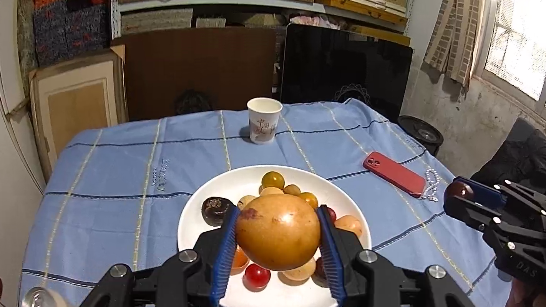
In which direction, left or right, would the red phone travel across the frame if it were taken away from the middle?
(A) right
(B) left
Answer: (A) right
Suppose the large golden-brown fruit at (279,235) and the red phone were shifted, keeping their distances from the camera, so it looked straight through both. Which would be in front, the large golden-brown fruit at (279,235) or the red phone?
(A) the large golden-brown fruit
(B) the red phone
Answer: (A) the large golden-brown fruit
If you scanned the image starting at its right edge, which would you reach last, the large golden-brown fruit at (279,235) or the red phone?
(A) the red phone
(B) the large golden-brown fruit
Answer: (B) the large golden-brown fruit
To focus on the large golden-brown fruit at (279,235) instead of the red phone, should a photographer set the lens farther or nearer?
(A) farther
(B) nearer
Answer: (B) nearer
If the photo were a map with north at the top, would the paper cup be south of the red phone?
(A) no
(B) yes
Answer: (A) no
